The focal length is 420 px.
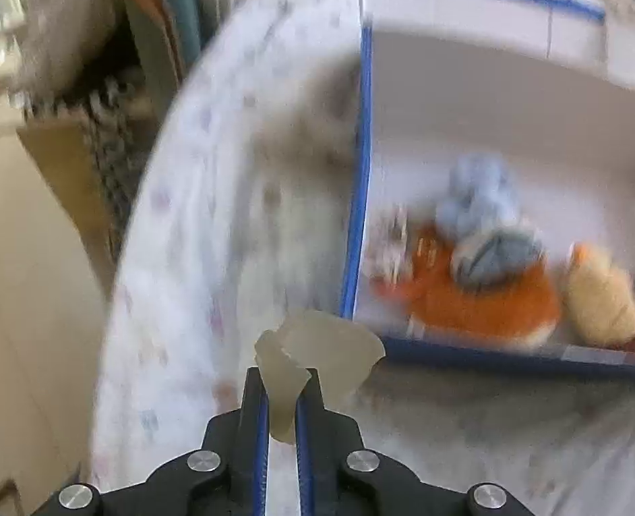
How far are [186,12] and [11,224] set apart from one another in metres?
0.982

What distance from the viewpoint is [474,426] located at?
0.871ft

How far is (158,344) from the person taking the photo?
0.266 m

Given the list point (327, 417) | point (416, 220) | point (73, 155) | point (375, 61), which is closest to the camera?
point (327, 417)

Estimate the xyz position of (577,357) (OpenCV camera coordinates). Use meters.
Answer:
(0.156, 0.057, 0.208)

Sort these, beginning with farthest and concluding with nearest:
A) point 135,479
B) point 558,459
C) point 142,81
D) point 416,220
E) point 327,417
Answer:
point 142,81, point 416,220, point 558,459, point 135,479, point 327,417

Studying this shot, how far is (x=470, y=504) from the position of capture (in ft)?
0.210

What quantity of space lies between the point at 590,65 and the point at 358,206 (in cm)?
47.9

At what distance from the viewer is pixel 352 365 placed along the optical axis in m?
0.138

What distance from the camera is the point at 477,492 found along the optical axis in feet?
0.218

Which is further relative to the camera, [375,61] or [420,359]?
[375,61]

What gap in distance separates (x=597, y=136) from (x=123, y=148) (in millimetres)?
704

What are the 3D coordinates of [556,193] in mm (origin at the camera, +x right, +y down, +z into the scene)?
(237, -64, 359)

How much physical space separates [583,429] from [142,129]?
732mm

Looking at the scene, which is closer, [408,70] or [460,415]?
[460,415]

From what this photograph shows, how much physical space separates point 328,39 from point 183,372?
20.89 inches

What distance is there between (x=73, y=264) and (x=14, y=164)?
0.665 m

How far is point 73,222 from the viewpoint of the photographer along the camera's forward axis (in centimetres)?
94.8

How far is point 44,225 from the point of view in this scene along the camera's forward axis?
101.8 centimetres

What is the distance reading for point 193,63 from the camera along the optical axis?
515 mm

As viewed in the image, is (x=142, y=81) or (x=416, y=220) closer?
(x=416, y=220)

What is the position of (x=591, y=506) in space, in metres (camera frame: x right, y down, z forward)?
(0.212, 0.181, 0.220)

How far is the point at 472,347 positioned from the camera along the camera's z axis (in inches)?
8.73
